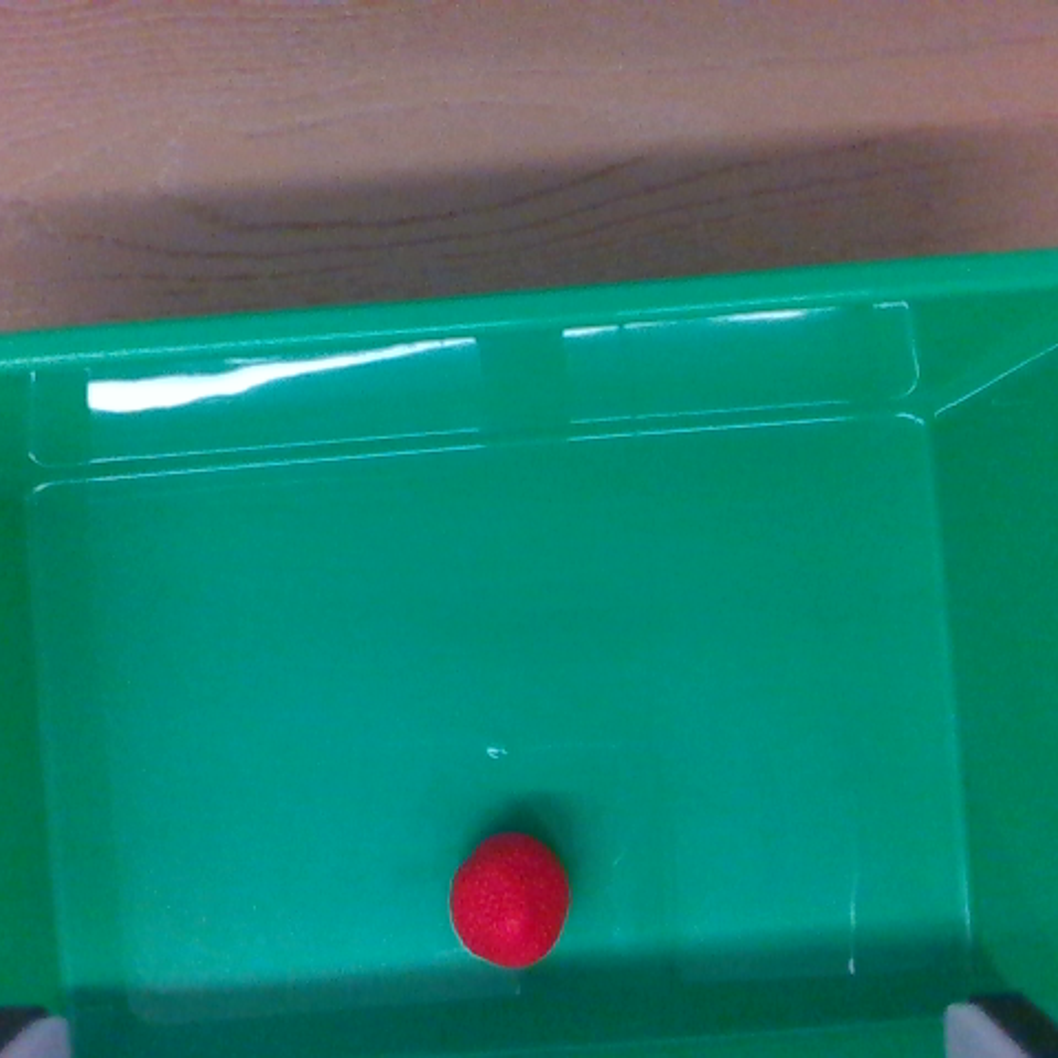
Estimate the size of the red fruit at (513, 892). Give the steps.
Actual span ≈ 2.8 cm
Endpoints: (481, 957), (538, 843)
Span in the image = sqrt((538 - 481)^2 + (957 - 843)^2) = 127 px
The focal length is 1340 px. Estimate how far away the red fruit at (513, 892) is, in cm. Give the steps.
Depth = focal length * actual span / span in the image = 1340 * 2.8 / 127 = 29.5 cm
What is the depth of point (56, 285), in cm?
31.9
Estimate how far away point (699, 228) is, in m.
0.316
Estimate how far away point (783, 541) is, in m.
0.314
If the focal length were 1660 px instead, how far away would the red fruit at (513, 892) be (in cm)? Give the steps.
Depth = focal length * actual span / span in the image = 1660 * 2.8 / 127 = 36.6 cm
